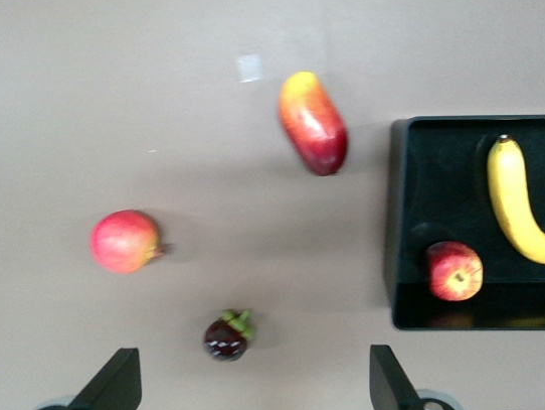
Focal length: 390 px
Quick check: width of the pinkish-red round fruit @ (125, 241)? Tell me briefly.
About 8.6cm, judging by the image.
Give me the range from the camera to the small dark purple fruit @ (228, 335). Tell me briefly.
52.2cm or so.
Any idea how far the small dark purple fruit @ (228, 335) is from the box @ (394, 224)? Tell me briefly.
approx 26.2cm
